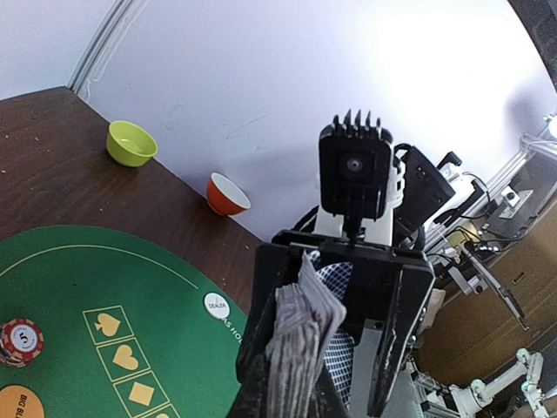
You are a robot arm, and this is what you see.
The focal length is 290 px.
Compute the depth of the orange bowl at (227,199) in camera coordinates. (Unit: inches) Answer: 24.1 inches
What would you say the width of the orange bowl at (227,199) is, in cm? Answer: 9.7 centimetres
